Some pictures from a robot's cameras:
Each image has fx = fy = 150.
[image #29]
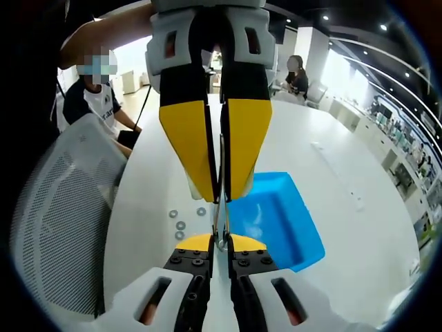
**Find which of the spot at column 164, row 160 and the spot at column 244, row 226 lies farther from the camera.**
the spot at column 164, row 160

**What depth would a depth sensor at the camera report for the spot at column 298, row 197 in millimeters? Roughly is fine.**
216 mm

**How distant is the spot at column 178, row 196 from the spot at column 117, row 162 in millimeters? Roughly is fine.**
181 mm

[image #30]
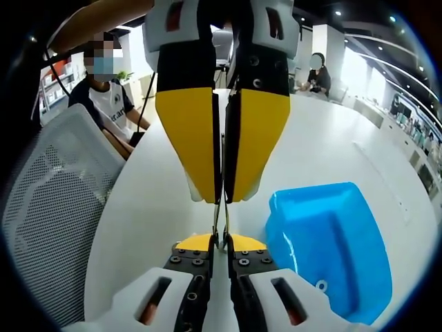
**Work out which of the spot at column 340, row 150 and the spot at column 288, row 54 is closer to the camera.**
the spot at column 288, row 54

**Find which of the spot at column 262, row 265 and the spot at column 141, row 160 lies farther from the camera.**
the spot at column 141, row 160

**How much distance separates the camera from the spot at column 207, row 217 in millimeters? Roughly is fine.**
160 mm

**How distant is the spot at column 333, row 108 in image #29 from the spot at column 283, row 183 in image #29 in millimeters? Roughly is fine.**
3070 mm

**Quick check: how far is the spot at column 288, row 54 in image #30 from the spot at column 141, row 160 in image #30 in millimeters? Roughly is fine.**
260 mm

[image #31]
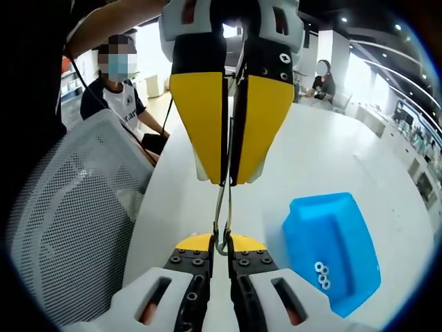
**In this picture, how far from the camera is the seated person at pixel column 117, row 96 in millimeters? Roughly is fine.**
490 mm

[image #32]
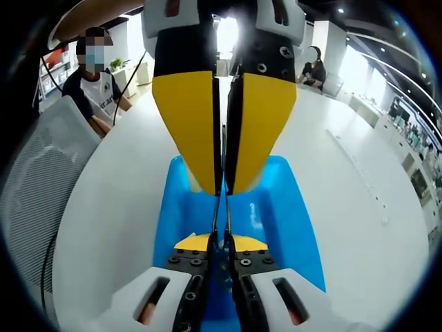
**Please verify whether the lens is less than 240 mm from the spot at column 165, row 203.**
yep

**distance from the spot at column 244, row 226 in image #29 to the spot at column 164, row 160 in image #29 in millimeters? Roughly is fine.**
224 mm

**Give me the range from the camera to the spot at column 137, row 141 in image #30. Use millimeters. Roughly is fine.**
731 mm

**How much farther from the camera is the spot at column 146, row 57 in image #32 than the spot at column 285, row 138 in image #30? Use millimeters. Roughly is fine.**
2351 mm

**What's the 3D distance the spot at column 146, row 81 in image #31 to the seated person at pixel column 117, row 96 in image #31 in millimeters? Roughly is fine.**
3259 mm

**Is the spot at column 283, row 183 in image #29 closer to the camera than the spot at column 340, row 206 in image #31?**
nope

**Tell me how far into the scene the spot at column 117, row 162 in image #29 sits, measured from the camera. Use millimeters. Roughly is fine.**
280 mm

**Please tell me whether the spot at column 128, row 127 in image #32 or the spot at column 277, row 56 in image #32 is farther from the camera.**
the spot at column 128, row 127 in image #32

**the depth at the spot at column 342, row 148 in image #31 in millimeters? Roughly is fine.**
356 mm

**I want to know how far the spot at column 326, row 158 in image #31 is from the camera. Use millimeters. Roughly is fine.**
312 mm

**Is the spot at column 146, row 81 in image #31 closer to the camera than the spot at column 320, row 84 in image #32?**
nope

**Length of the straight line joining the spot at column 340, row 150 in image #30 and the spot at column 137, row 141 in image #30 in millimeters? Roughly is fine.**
910 mm

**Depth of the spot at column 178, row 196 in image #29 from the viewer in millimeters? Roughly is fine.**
256 mm

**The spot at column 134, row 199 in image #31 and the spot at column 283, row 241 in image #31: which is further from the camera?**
the spot at column 134, row 199 in image #31

